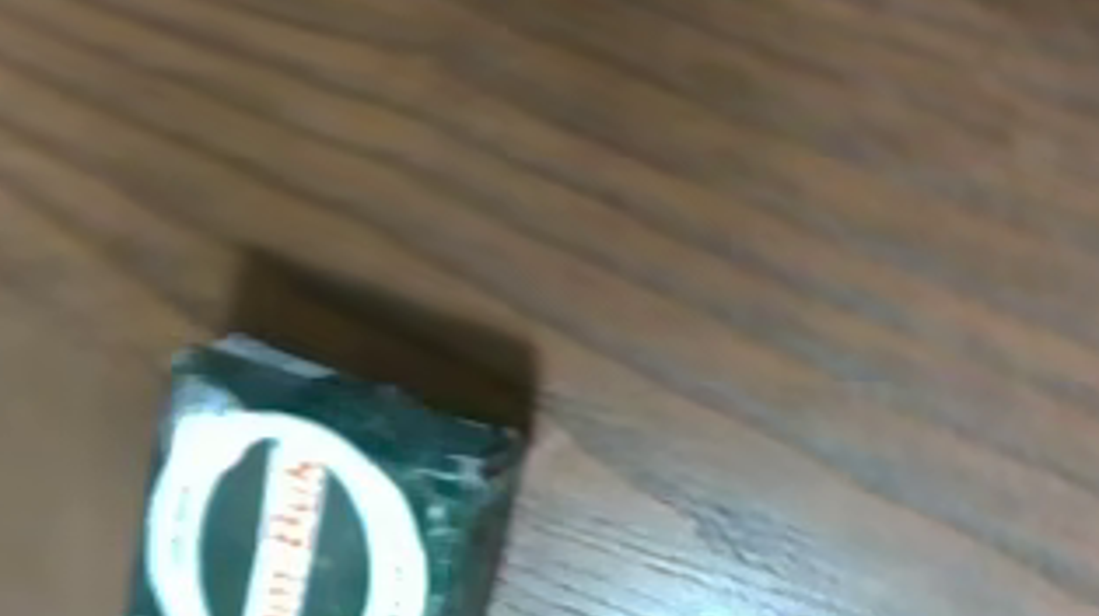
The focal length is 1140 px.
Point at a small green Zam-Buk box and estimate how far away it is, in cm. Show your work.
Location: (334, 495)
Endpoints: (151, 504), (476, 615)
Size in pixels = √((476 − 151)² + (615 − 504)²) = 343 px
Real size ≈ 6.3 cm
Distance = focal length × real size ÷ size in pixels = 1140 × 6.3 ÷ 343 = 20.9 cm
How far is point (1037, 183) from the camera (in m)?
0.175
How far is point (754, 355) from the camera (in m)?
0.193
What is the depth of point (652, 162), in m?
0.195
